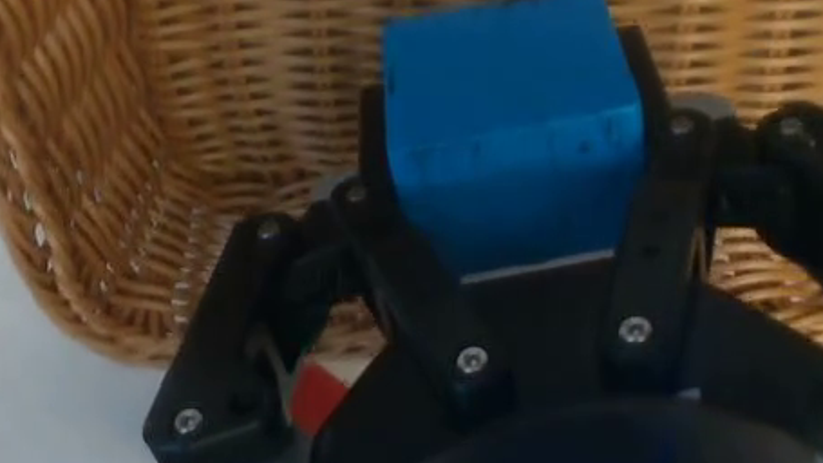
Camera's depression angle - 53 degrees
